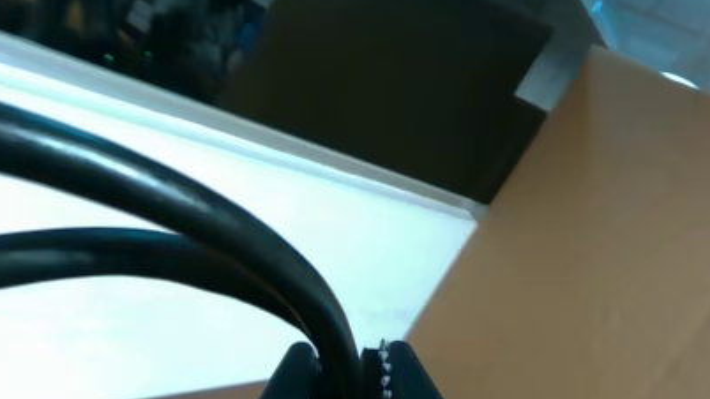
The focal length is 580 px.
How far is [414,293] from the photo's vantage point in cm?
116.0

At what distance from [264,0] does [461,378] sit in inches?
33.13

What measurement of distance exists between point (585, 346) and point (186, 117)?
821mm

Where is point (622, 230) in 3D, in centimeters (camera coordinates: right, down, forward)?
(47.4, 5.4, 101.9)

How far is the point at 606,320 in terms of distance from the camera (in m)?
1.023

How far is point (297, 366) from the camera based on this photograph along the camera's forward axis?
8.5 centimetres

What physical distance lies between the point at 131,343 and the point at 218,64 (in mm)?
336

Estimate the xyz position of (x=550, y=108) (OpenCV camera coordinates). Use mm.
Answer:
(417, -195, 1220)

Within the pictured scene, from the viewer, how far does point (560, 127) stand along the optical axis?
1100 millimetres

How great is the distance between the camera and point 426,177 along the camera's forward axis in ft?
3.498

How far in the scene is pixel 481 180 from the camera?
1.213 metres

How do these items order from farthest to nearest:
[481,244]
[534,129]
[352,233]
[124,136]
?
1. [534,129]
2. [481,244]
3. [352,233]
4. [124,136]

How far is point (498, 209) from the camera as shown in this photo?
1160mm

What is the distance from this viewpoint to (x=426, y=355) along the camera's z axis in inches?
47.76

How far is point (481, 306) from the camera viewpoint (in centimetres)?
116.0

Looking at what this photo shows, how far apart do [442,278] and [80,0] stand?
2.923ft

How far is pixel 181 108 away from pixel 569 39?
88.6 cm

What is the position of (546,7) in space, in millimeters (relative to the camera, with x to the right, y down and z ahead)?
(358, -359, 1056)

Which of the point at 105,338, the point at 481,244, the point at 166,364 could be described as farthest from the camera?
the point at 481,244

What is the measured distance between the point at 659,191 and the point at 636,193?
0.120 ft

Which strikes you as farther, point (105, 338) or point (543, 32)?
point (543, 32)

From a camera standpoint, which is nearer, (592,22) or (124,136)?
(124,136)

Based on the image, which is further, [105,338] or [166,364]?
[166,364]
